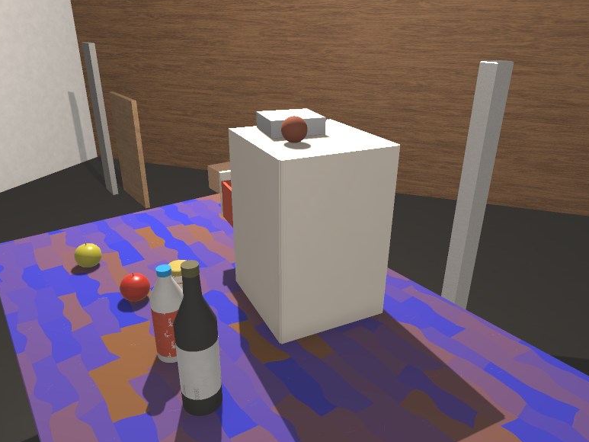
### I'd like the distance from the camera to the box at (x=276, y=118).
approx. 102.3 centimetres

### I'd like the distance from the camera to the ball at (x=294, y=129).
approx. 94.5 centimetres

### I'd like the distance from the camera to the bottle at (x=197, y=347).
approx. 78.0 centimetres

### I'd like the distance from the camera to point (x=331, y=295).
approx. 104.5 centimetres

### I'd like the distance from the camera to point (x=246, y=289).
approx. 120.2 centimetres

### I'd like the distance from the camera to point (x=234, y=404).
approx. 87.0 centimetres

